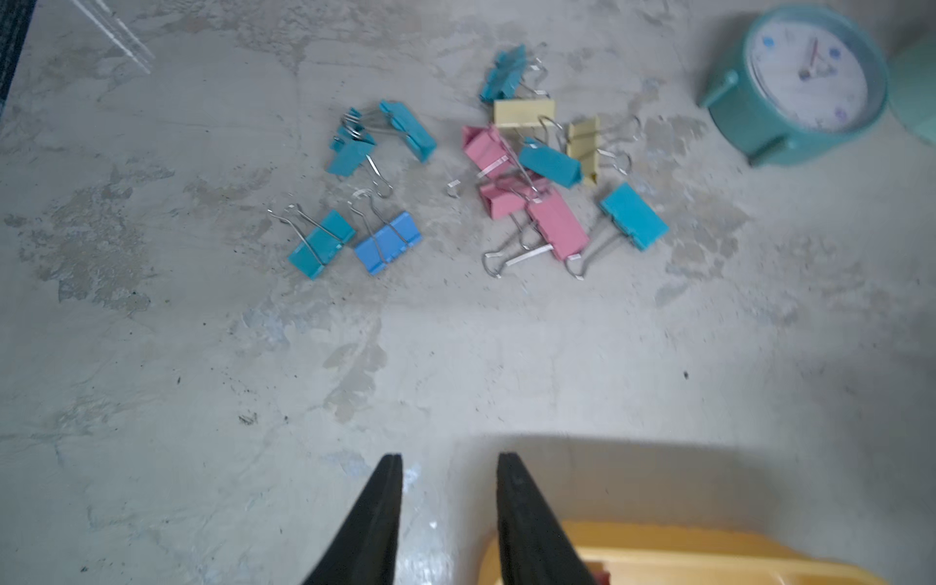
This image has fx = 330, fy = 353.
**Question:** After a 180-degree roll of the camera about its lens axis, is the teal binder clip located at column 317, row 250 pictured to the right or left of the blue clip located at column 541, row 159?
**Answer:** Right.

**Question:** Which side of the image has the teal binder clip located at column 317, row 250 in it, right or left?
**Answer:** Left.

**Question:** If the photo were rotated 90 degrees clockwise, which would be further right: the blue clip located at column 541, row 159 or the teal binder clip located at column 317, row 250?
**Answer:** The blue clip.

